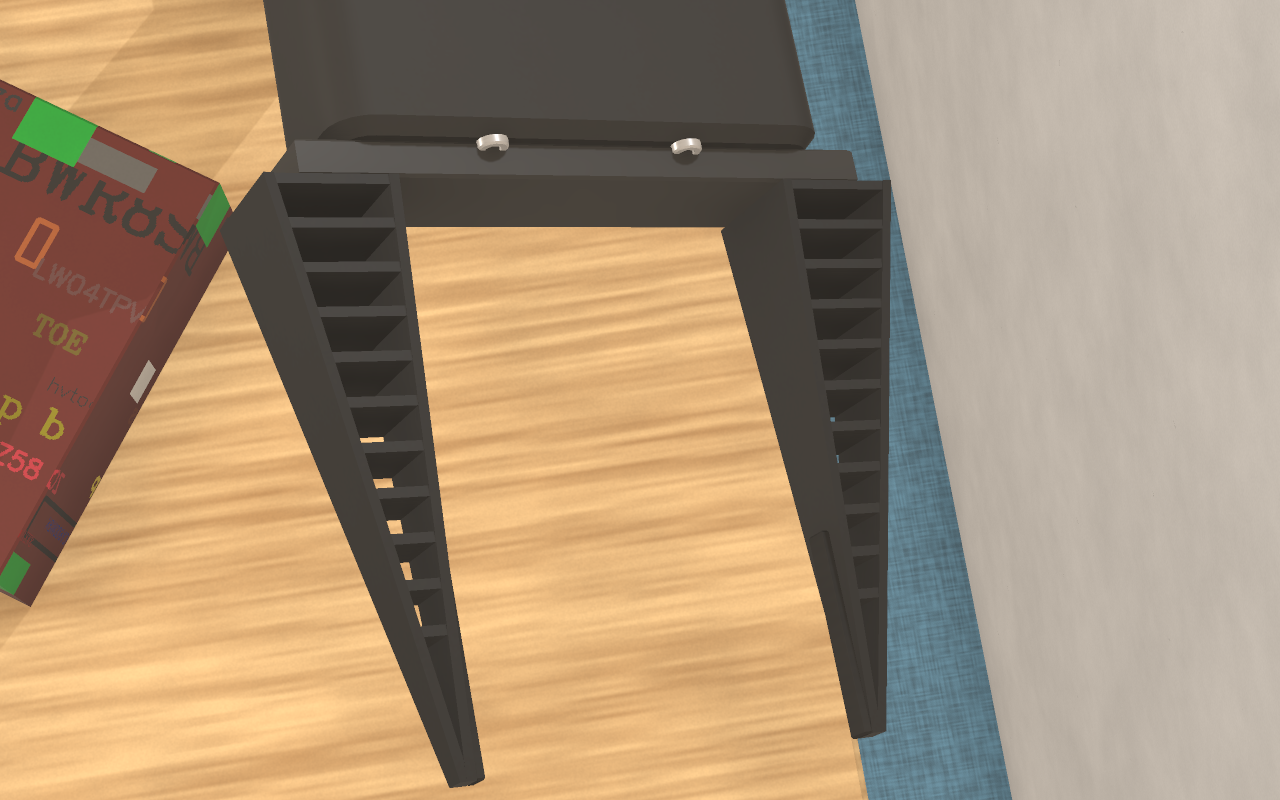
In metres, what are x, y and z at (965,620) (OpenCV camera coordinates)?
(0.185, 0.125, 1.342)

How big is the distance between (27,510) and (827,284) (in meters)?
0.334

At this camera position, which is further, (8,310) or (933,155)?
(933,155)

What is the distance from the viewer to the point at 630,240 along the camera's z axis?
72.2cm

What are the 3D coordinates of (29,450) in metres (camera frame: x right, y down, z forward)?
(-0.170, 0.014, 0.658)

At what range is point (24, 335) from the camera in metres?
0.666

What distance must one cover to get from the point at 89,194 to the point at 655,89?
34.2 cm

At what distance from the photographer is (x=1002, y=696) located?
4.267ft

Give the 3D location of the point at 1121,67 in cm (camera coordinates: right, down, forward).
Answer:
(18.0, -12.4, 88.6)

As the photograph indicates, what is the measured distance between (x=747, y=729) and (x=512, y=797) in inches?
2.78

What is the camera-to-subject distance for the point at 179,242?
0.674 meters

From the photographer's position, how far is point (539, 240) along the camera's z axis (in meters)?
0.721

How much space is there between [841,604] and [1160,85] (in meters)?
0.514

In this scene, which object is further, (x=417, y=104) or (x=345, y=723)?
(x=345, y=723)

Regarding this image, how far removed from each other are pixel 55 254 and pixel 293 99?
330 mm

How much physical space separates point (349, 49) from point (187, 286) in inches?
13.96

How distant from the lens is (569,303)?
2.351ft

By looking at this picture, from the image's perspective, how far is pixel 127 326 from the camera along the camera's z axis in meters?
0.667

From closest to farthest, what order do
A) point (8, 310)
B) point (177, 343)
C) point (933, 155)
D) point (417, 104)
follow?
1. point (417, 104)
2. point (8, 310)
3. point (177, 343)
4. point (933, 155)

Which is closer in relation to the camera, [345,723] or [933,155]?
[345,723]

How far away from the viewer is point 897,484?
1.360m

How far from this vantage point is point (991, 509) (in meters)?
1.253

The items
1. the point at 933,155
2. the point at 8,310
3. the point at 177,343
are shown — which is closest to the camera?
the point at 8,310
